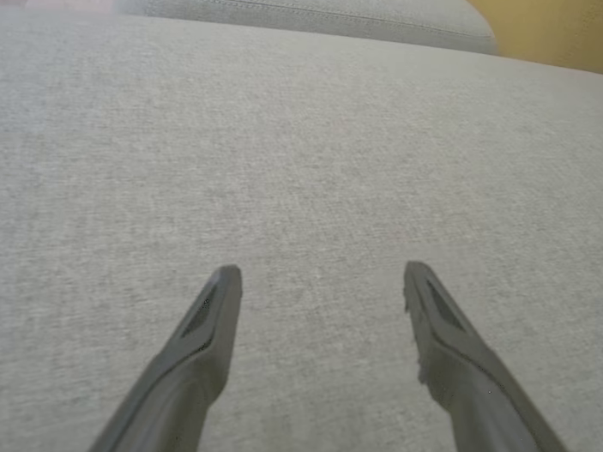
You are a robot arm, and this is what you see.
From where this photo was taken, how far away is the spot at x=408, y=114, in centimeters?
about 25.7 centimeters
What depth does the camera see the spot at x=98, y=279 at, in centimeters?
about 13.7 centimeters
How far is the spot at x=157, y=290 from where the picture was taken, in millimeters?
about 138 millimeters
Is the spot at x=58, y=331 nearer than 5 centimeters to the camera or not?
nope
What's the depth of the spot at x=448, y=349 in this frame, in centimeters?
about 7.6 centimeters
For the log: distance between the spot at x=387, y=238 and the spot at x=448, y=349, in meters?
about 0.101 meters
